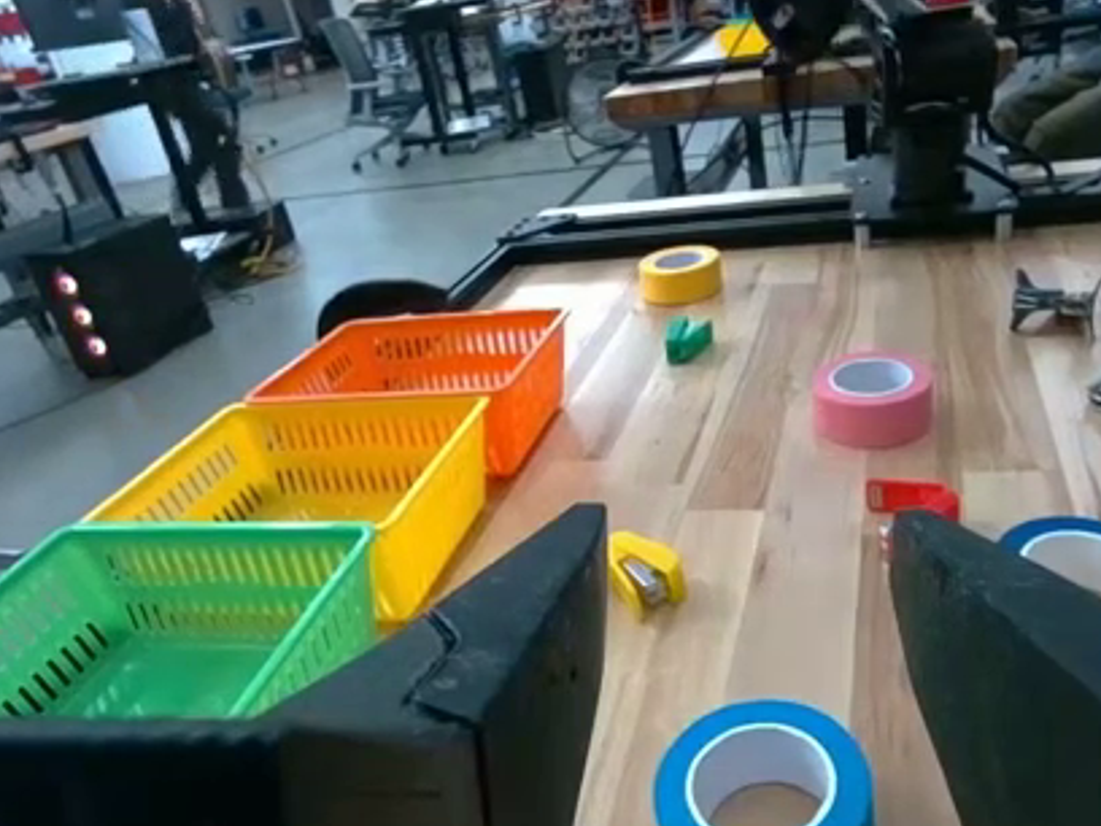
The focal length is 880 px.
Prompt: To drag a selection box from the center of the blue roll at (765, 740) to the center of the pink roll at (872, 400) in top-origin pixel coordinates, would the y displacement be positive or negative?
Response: negative

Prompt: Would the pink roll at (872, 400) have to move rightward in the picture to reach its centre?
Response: no

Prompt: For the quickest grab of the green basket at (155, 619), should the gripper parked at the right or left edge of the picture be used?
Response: left

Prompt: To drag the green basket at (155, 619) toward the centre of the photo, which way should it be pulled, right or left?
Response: right

